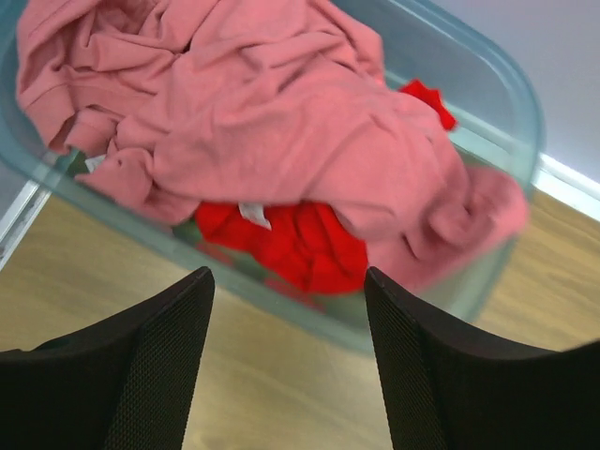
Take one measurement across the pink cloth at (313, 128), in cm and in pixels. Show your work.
Actual size ≈ 33.2 cm
Endpoints: (19, 50), (516, 183)
Size in pixels = √((516 − 19)² + (183 − 50)²) = 514 px
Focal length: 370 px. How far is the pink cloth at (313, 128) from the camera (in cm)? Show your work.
Distance = focal length × actual size / size in pixels = 370 × 33.2 / 514 = 23.9 cm
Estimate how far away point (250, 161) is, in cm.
23.7
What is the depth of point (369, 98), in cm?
24.8
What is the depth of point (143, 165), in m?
0.247
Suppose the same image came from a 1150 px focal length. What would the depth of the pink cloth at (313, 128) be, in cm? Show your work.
Distance = focal length × actual size / size in pixels = 1150 × 33.2 / 514 = 74.3 cm
